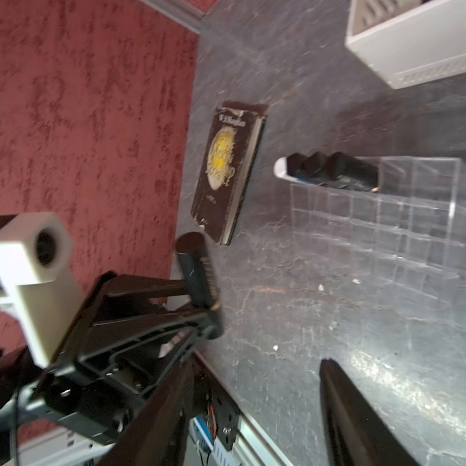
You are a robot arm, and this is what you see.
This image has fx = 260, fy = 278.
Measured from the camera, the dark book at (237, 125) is 18 in away.
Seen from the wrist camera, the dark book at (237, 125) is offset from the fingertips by 1 in left.
